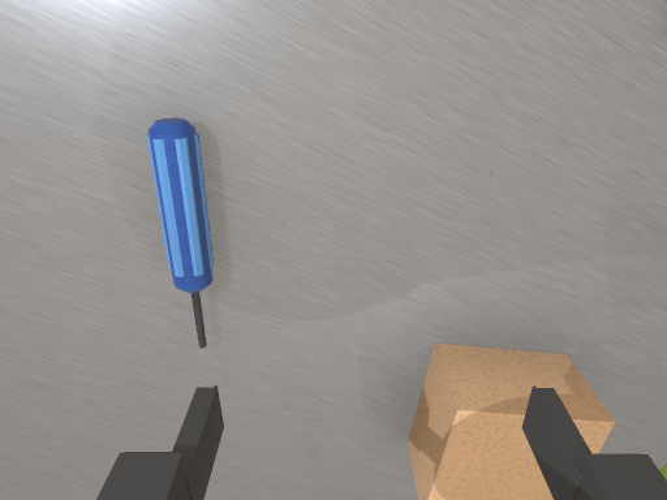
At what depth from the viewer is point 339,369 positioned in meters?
0.237

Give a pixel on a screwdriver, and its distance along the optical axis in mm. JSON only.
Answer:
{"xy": [183, 208], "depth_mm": 177}

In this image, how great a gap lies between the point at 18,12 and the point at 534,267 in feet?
0.764

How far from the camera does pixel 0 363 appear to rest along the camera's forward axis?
233mm

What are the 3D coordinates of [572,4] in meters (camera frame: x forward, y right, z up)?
(0.162, 0.086, 0.089)

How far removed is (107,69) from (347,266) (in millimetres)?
126

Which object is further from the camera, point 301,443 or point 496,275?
point 301,443

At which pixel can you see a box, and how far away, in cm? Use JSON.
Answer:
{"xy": [486, 421], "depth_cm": 19.2}

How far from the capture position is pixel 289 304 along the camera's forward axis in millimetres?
219

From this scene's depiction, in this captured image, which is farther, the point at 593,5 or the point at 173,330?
the point at 173,330

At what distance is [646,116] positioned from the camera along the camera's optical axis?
180mm

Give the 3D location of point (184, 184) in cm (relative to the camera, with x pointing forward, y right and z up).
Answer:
(17.2, -5.7, 2.5)

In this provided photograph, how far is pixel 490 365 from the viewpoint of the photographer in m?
0.219

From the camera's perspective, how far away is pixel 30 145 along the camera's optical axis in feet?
0.598

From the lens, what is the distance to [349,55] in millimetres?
169

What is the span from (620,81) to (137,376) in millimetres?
261

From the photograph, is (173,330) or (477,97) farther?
(173,330)

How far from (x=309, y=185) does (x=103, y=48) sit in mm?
92

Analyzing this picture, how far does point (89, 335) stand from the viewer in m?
0.225
